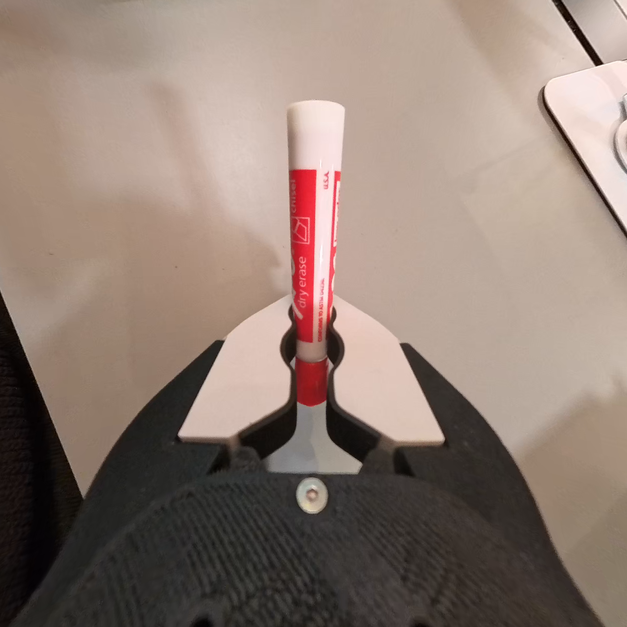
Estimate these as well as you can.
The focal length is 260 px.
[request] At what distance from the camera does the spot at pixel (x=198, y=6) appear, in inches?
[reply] 8.1
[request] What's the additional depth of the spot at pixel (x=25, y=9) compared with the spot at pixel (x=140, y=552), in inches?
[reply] 5.3
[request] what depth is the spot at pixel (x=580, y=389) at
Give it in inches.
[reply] 8.3
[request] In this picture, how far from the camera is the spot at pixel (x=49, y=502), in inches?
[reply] 6.1
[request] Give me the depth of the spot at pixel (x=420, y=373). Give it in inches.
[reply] 3.3
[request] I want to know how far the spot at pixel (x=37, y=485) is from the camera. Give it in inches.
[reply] 6.0
